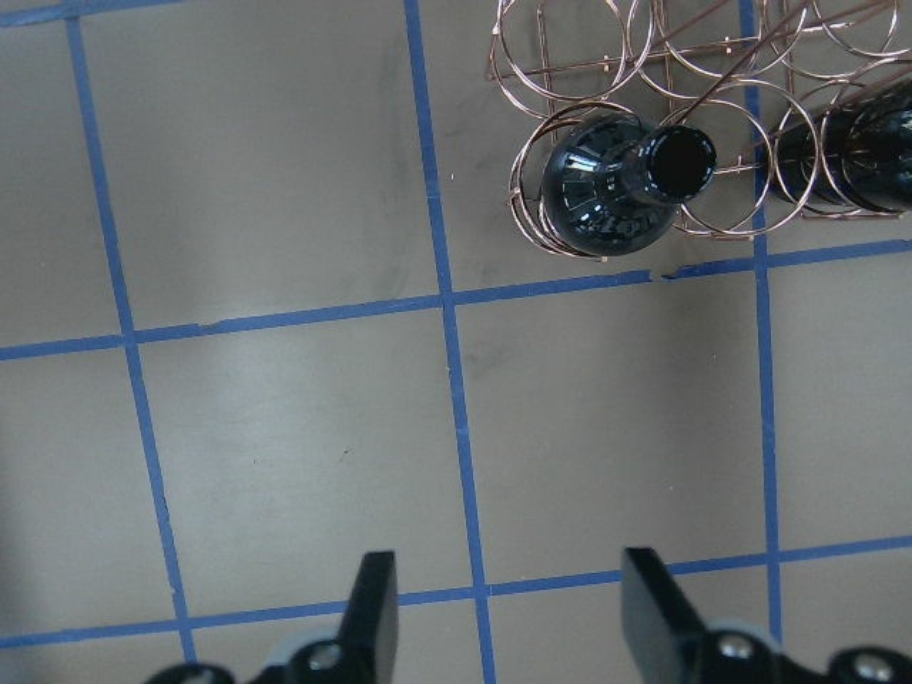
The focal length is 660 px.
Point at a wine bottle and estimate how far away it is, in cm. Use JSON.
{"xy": [619, 178], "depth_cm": 28.5}
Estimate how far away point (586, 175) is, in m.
0.315
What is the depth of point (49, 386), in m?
0.508
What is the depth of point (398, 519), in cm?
52.5
